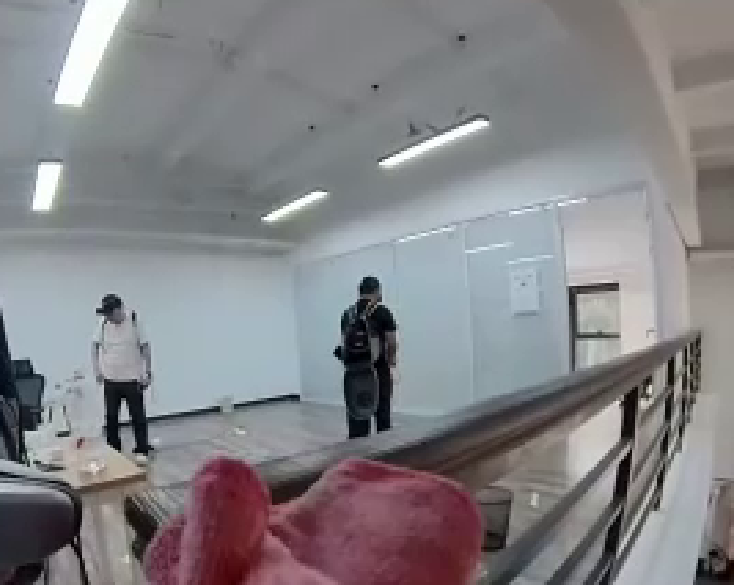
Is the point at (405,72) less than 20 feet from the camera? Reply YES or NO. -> YES
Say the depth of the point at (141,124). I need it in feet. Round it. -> In this image, the depth of the point at (141,124) is roughly 13 feet.
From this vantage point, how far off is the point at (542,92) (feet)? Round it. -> The camera is separated from the point at (542,92) by 14 feet.
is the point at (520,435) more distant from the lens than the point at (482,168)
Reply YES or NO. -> NO
